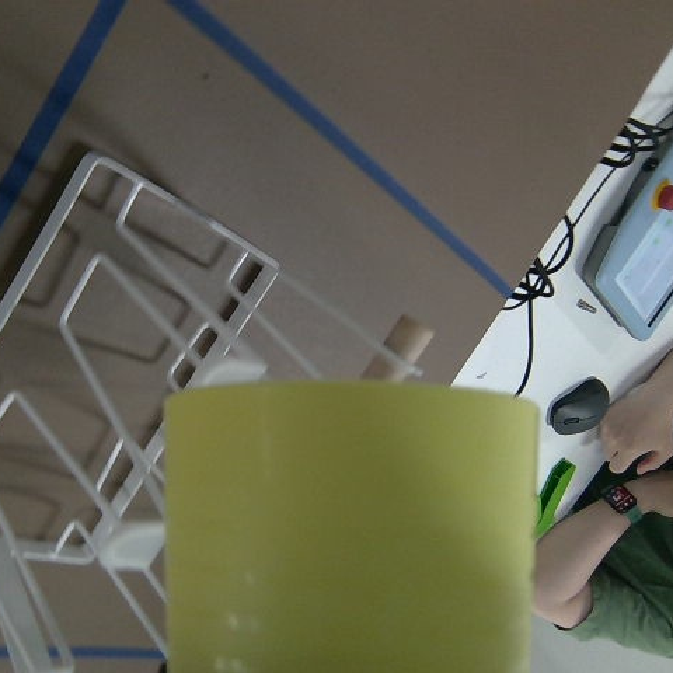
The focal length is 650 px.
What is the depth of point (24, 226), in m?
0.311
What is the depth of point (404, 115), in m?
0.407
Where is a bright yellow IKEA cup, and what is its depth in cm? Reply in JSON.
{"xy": [349, 519], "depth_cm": 10.7}
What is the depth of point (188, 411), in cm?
12.6
